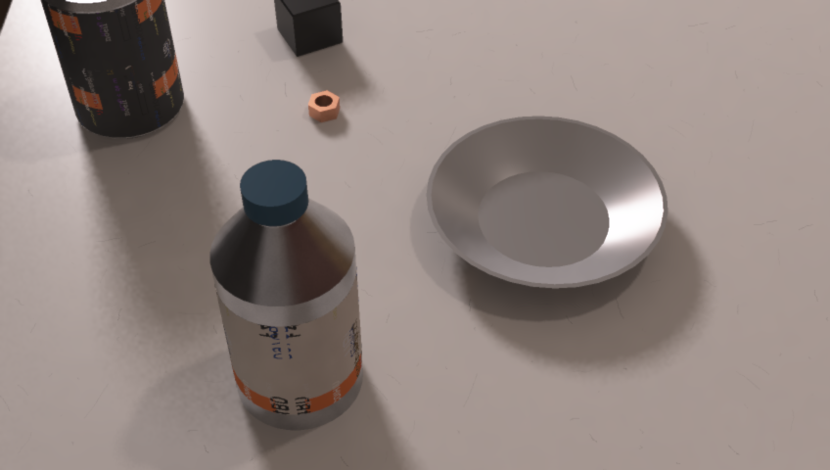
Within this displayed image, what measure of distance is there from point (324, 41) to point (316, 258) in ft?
1.070

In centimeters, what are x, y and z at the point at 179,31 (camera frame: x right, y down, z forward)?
(-17.5, -15.1, 81.4)

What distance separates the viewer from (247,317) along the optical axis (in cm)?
51.5

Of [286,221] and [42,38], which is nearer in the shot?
[286,221]

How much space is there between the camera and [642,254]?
0.633 metres

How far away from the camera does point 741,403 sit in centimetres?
59.1

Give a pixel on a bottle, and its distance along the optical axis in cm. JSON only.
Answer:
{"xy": [289, 301], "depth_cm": 50.4}

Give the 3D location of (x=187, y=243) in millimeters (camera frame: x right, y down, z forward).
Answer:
(-139, 5, 671)

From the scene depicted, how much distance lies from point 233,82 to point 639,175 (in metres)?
0.292

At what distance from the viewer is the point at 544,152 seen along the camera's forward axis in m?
0.710

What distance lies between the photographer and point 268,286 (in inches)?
19.76

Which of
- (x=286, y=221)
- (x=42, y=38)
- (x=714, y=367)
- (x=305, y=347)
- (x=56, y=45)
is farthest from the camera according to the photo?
(x=42, y=38)

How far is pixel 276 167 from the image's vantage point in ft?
1.640

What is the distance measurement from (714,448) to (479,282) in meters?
0.164

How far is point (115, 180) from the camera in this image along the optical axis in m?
0.708

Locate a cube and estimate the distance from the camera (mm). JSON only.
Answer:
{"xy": [309, 23], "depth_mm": 777}

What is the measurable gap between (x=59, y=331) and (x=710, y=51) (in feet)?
1.605

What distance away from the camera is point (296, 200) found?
0.487 metres

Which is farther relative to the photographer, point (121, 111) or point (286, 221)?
point (121, 111)
